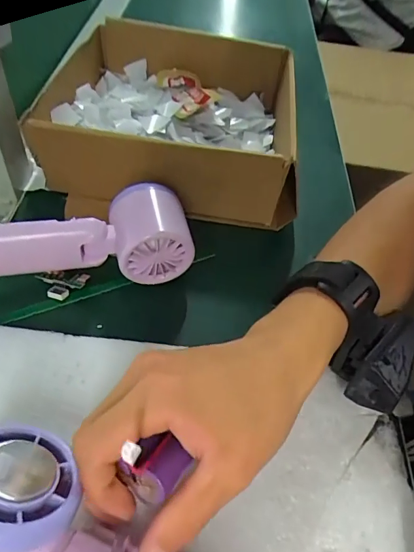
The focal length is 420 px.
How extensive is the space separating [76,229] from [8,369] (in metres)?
0.099

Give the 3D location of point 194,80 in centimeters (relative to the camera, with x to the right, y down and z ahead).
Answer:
(-1.3, -21.0, 44.9)

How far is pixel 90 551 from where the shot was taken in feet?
0.586

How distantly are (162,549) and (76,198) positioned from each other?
28.5cm

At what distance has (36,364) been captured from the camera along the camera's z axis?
0.858 ft

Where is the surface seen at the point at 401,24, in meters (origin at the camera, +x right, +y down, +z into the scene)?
(0.451, -0.582, 0.973)

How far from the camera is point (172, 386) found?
18.4cm

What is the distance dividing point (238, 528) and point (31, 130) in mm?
302

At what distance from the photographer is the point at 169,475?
19.0cm

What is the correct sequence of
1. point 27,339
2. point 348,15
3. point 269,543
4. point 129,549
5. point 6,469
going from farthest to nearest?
point 348,15 → point 27,339 → point 269,543 → point 129,549 → point 6,469

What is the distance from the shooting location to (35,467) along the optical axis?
0.179m

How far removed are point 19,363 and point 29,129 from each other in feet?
0.579

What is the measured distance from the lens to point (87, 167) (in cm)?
33.9

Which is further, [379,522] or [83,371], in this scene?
[83,371]

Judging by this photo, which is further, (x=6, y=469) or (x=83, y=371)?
(x=83, y=371)

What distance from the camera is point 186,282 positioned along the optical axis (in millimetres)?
326

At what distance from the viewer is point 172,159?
32.0cm

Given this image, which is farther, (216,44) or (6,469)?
(216,44)

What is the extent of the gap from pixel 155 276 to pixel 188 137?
0.508 feet

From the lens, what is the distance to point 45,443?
195 millimetres

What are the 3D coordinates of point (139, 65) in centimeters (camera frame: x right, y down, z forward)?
(-7.2, -22.6, 45.0)

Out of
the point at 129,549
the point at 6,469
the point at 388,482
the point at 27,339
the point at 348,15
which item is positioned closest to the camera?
the point at 6,469

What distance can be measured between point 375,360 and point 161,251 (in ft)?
0.511
